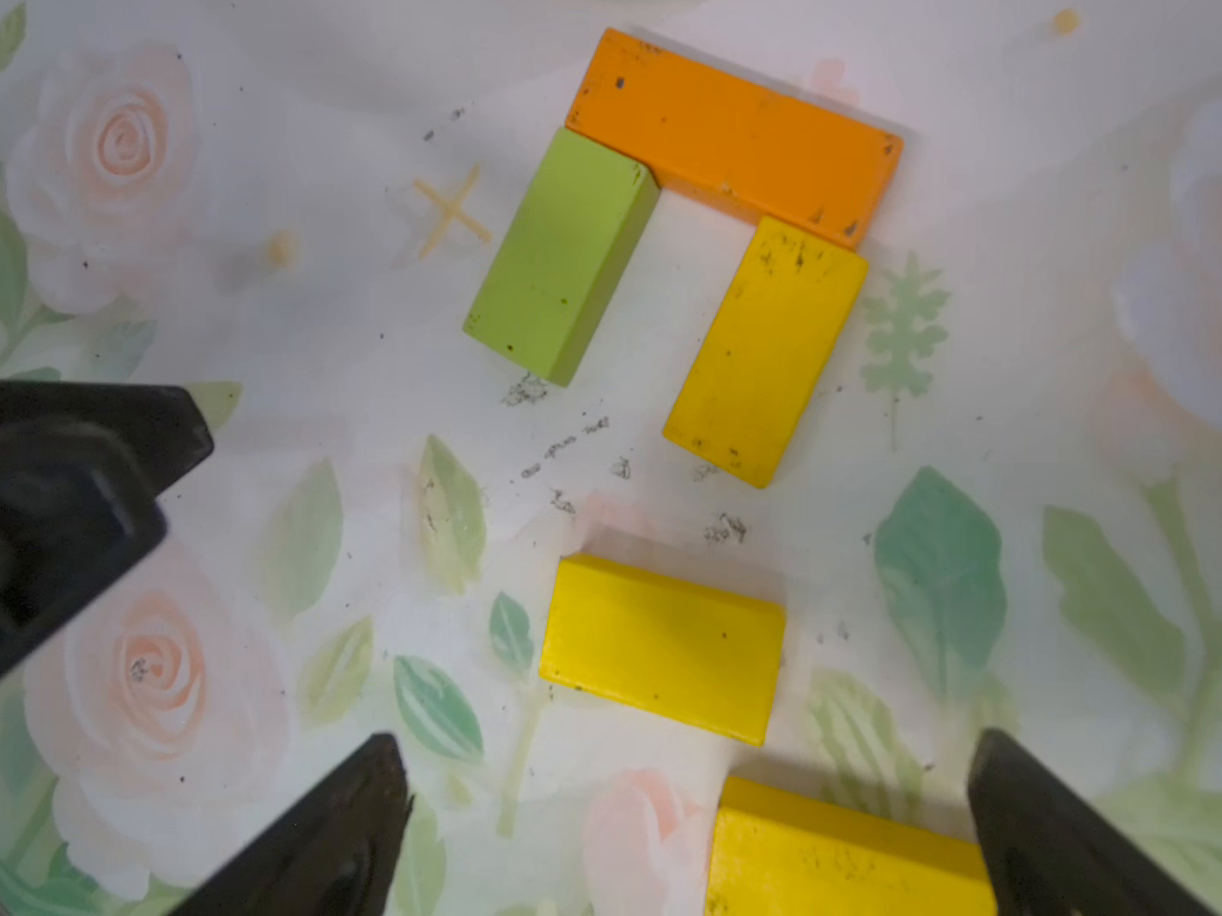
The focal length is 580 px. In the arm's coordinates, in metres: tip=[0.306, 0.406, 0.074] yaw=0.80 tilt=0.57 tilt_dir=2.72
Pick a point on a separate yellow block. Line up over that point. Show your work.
Separate yellow block: at (805, 857)
Going straight down, the gripper lands at: (732, 652)
Error right in the picture ≈ 0.018 m
Error up in the picture ≈ -0.041 m
Picture right, in the arm's axes = (cos(yaw), sin(yaw)) = (cos(0.80), sin(0.80)) = (0.697, 0.717)
Picture up, in the arm's axes = (-sin(yaw), cos(yaw)) = (-0.717, 0.697)
Move = error right × picture right + error up × picture up = 0.018 × (0.697, 0.717) + (-0.041) × (-0.717, 0.697) = (0.042, -0.016) m
Goal = tip + move = (0.306, 0.406) + (0.042, -0.016) = (0.348, 0.390) m
Distance to move = √(0.042² + (-0.016)²) = 0.045 m
Already lined up (within 0.02 m)? 0.045 ≥ 0.02, so no
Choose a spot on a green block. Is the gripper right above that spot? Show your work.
Green block: at (588, 202)
Going straight down, the gripper lands at: (732, 652)
Error right in the picture ≈ -0.038 m
Error up in the picture ≈ 0.108 m
Picture right, in the arm's axes = (cos(yaw), sin(yaw)) = (cos(0.80), sin(0.80)) = (0.697, 0.717)
Picture up, in the arm's axes = (-sin(yaw), cos(yaw)) = (-0.717, 0.697)
Move = error right × picture right + error up × picture up = -0.038 × (0.697, 0.717) + 0.108 × (-0.717, 0.697) = (-0.104, 0.048) m
Goal = tip + move = (0.306, 0.406) + (-0.104, 0.048) = (0.202, 0.454) m
Distance to move = √((-0.104)² + 0.048²) = 0.115 m
Lined up (within 0.02 m)? 0.115 ≥ 0.02, so no
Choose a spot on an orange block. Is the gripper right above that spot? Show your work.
Orange block: at (737, 145)
Going straight down, the gripper lands at: (732, 652)
Error right in the picture ≈ 0.001 m
Error up in the picture ≈ 0.119 m
Picture right, in the arm's axes = (cos(yaw), sin(yaw)) = (cos(0.80), sin(0.80)) = (0.697, 0.717)
Picture up, in the arm's axes = (-sin(yaw), cos(yaw)) = (-0.717, 0.697)
Move = error right × picture right + error up × picture up = 0.001 × (0.697, 0.717) + 0.119 × (-0.717, 0.697) = (-0.085, 0.084) m
Goal = tip + move = (0.306, 0.406) + (-0.085, 0.084) = (0.221, 0.490) m
Distance to move = √((-0.085)² + 0.084²) = 0.120 m
Lined up (within 0.02 m)? 0.120 ≥ 0.02, so no
